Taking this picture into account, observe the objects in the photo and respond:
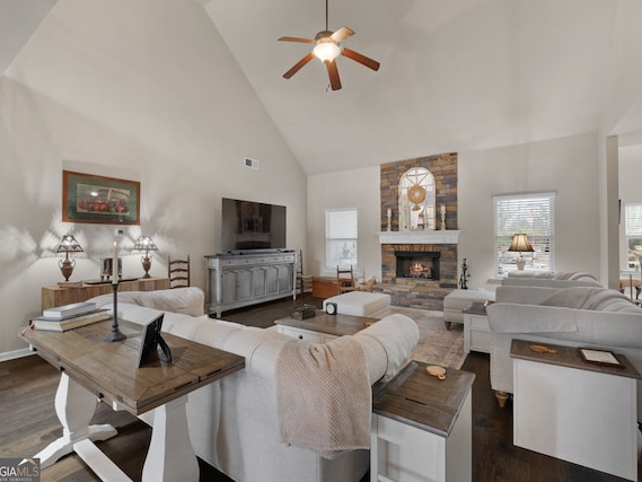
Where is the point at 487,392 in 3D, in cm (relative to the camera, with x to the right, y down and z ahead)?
(144, 130, 253)

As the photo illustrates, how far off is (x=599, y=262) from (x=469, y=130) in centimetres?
296

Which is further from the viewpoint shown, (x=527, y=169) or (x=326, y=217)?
(x=326, y=217)

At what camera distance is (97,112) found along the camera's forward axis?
13.3 feet

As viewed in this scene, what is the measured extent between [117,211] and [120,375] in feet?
12.5

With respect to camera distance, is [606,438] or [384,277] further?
[384,277]

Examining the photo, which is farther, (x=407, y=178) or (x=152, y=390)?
(x=407, y=178)

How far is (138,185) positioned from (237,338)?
4.03 metres

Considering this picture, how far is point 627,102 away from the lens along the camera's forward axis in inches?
130

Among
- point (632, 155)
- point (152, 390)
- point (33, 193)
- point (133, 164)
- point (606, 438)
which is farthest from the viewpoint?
point (632, 155)

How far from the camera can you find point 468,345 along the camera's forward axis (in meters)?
3.41

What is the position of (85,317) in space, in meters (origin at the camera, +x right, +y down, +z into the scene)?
(-1.49, 0.49, 1.94)

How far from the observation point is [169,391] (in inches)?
42.0

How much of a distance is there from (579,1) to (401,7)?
79.3 inches

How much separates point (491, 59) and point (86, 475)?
5896 mm

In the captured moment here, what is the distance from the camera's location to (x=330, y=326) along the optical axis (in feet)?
9.09

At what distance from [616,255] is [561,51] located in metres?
2.86

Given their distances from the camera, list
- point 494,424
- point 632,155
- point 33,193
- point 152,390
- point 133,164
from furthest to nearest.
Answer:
point 632,155, point 133,164, point 33,193, point 494,424, point 152,390

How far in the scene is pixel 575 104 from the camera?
4318 millimetres

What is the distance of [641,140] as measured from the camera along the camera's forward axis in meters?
4.07

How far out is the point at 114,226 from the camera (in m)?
4.26

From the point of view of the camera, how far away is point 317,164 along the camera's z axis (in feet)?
23.8

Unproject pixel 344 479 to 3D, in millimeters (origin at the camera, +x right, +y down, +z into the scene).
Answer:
(113, 1105, 1385)
